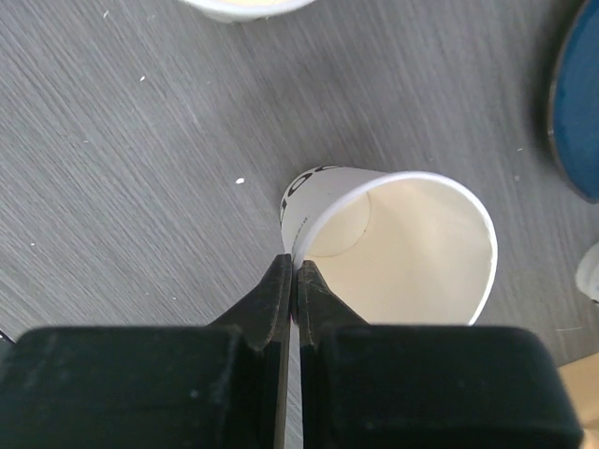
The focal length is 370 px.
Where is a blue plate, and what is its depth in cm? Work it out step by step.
Pixel: (575, 88)
Endpoints: (573, 24), (573, 186)
Apparent size = 186 - 24 = 162 px
True size ≈ 10.1 cm
Depth = focal length × true size / apparent size = 370 × 10.1 / 162 = 23.1 cm
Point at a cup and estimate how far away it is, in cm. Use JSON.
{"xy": [402, 243], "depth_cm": 20.1}
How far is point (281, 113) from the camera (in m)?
0.227
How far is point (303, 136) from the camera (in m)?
0.235
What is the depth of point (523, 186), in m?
0.279
